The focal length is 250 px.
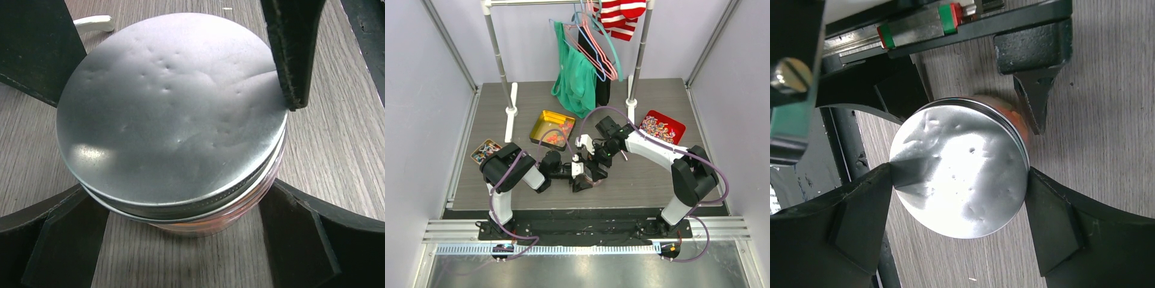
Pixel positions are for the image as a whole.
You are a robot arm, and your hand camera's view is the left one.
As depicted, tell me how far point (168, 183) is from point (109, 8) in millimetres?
247

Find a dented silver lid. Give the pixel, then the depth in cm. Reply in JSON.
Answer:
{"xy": [172, 108], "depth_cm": 8.4}

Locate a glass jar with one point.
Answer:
[203,220]

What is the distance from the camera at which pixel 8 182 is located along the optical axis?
0.582 ft

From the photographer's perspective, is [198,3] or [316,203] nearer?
[316,203]

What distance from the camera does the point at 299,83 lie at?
0.067 metres

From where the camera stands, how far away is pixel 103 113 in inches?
3.41

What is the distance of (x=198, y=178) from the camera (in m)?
0.072

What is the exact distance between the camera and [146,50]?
0.097 metres

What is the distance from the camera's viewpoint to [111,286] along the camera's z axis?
0.454 feet

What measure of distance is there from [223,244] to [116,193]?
0.292 feet

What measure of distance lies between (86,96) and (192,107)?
0.129ft

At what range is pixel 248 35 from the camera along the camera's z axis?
9.4 cm

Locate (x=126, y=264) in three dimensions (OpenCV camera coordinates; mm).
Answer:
(-38, 69, 142)

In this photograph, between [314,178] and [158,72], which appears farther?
[314,178]

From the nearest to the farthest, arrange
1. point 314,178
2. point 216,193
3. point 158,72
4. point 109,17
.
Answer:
1. point 216,193
2. point 158,72
3. point 314,178
4. point 109,17

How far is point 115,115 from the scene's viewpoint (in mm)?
86

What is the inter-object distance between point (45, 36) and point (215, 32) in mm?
63

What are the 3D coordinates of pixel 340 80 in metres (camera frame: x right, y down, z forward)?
(0.106, -0.045, 0.181)
